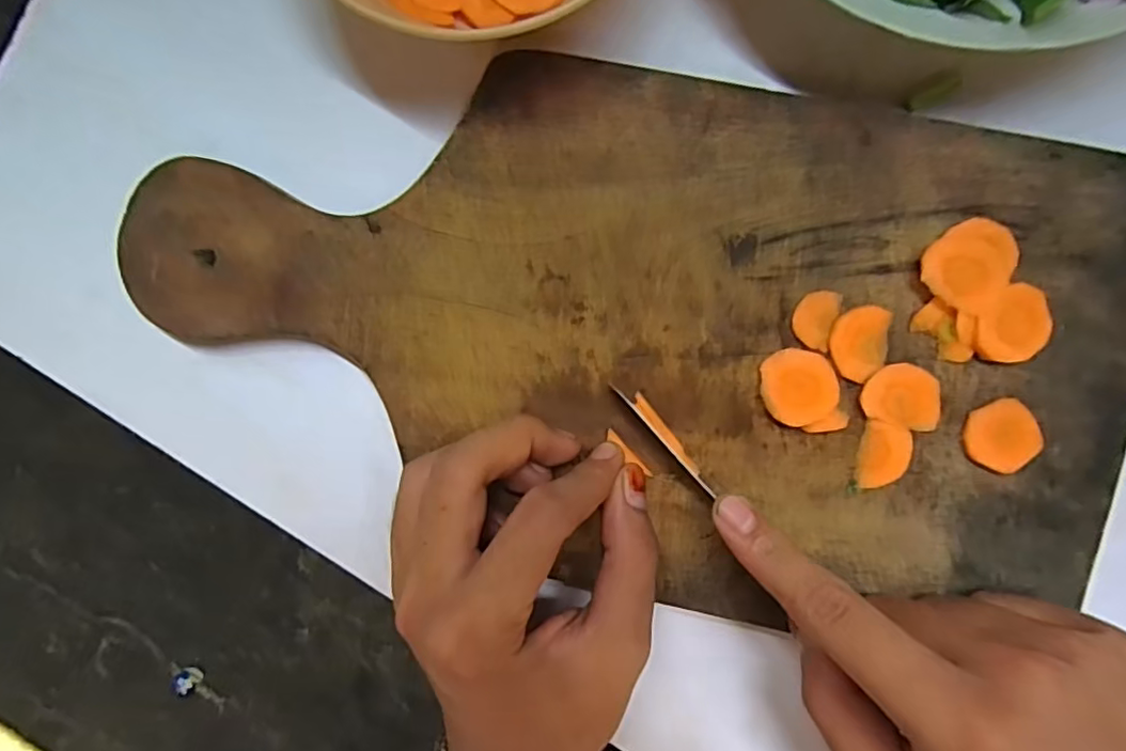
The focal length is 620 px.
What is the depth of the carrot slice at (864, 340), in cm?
22.4
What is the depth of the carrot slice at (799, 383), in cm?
22.7
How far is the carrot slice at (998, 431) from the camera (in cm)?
22.3
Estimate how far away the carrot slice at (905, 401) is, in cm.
22.4
